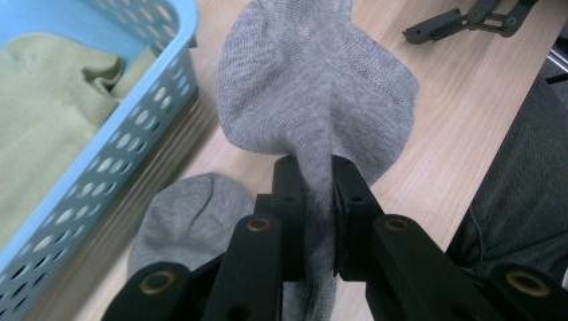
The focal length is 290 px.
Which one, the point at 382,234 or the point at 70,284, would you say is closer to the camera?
the point at 382,234

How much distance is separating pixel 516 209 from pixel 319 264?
1.218 ft

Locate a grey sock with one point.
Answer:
(315, 87)

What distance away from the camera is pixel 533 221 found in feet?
1.12

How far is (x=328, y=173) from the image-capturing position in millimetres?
93

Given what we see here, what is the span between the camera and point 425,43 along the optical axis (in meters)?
0.24

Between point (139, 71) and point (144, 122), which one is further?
point (139, 71)

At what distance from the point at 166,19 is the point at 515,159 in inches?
15.29

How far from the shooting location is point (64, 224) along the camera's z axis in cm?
14.2

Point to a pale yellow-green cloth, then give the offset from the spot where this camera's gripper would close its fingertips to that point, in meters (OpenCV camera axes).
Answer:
(54, 121), offset (-0.150, -0.032, 0.062)

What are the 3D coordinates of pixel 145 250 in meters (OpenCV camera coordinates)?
(-0.089, 0.058, 0.185)

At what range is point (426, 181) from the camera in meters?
0.23

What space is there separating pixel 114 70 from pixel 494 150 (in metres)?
0.30

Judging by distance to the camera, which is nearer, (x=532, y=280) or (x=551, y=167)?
(x=532, y=280)

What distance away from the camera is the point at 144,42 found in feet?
0.64

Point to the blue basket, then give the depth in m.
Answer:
(144, 127), 0.158 m

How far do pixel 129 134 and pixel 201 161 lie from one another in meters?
0.06

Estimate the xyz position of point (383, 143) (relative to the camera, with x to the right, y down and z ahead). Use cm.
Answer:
(4.3, -0.7, 12.6)

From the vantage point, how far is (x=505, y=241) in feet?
1.16

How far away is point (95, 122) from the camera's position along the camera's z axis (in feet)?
0.54
